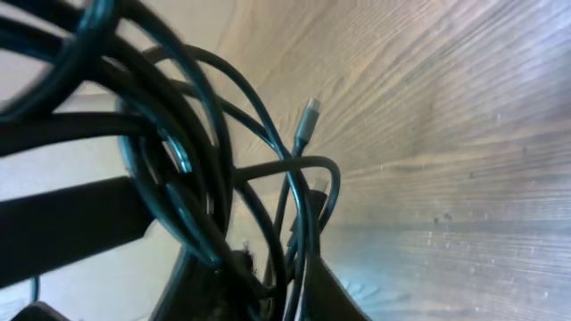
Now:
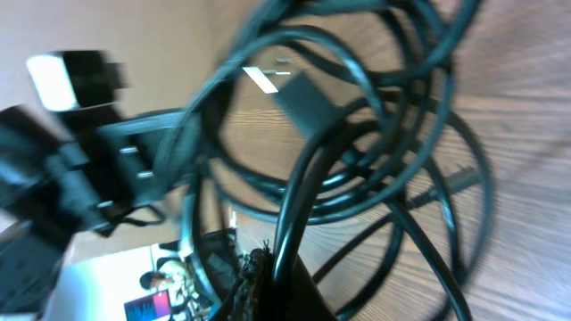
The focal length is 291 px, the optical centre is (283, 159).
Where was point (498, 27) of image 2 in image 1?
[428, 95]
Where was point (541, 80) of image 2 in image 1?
[478, 130]
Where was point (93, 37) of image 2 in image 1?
[98, 168]
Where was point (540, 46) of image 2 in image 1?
[465, 105]
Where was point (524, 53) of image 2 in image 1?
[456, 111]
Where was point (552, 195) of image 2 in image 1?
[533, 226]
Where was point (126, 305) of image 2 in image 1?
out of view
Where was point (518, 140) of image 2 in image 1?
[483, 182]
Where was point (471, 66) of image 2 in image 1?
[421, 128]
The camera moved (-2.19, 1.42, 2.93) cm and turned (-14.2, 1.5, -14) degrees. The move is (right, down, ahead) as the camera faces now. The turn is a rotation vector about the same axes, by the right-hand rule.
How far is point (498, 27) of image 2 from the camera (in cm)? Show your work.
Same point in image 1: (428, 95)
Lens distortion: small
With the camera's turn undone = (428, 95) rotated by (14.2, -1.5, 14) degrees = (450, 56)
Shift in x = 450 - 498 = -48 px
Pixels from centre = 450 - 283 = 167 px
Depth = (focal length · move right - pixels from centre · move ahead) / shift = (291 · (-2.19) - 167 · 2.93) / (-48) = (-637.29 - 489.31) / (-48) = -1126.6 / (-48) = 23.5 cm
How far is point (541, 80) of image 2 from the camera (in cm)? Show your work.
Same point in image 1: (478, 130)
Lens distortion: small
With the camera's turn undone = (478, 130) rotated by (14.2, -1.5, 14) degrees = (484, 105)
Shift in x = 484 - 541 = -57 px
Pixels from centre = 484 - 283 = 201 px
Depth = (focal length · move right - pixels from centre · move ahead) / shift = (291 · (-2.19) - 201 · 2.93) / (-57) = (-637.29 - 588.93) / (-57) = -1226.22 / (-57) = 21.5 cm
